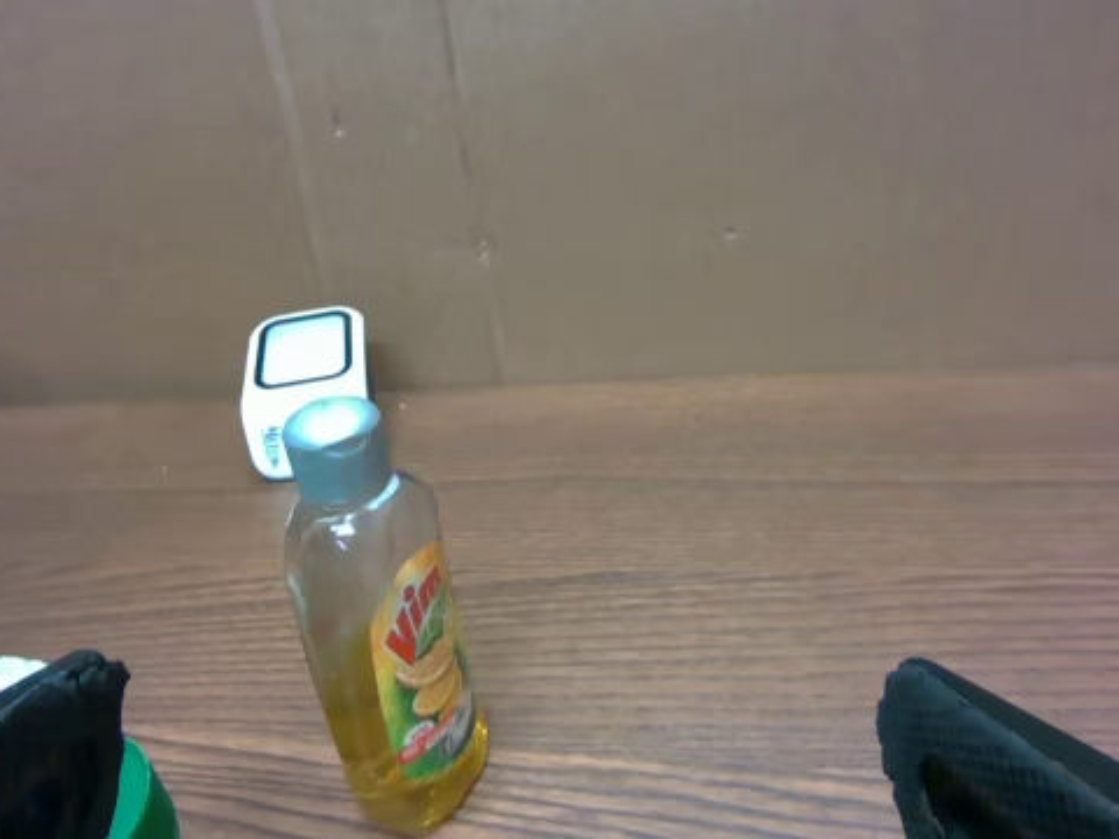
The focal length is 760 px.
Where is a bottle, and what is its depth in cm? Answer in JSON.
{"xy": [364, 551], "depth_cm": 24.0}
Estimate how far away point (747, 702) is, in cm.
31.6
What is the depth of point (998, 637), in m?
0.330
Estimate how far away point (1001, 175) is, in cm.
51.0
